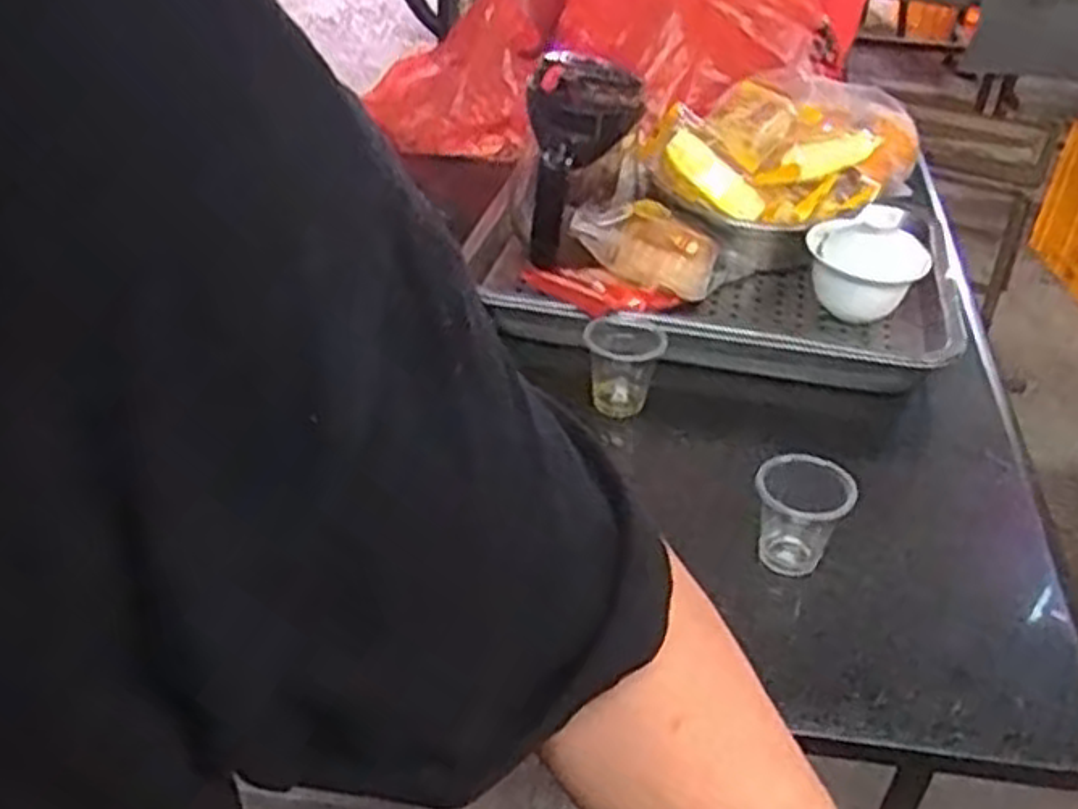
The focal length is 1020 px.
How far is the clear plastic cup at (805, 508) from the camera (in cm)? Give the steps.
Edge pixels: (799, 453), (799, 578)
Actual size: about 6.9 cm
Size in pixels = 578 - 453 = 125 px
Depth = focal length * actual size / size in pixels = 1020 * 6.9 / 125 = 56.3 cm
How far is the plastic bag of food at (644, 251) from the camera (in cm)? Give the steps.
Edge pixels: (572, 216), (714, 275)
Actual size: about 10.9 cm
Size in pixels = sqrt((714 - 572)^2 + (275 - 216)^2) = 154 px
Depth = focal length * actual size / size in pixels = 1020 * 10.9 / 154 = 72.2 cm
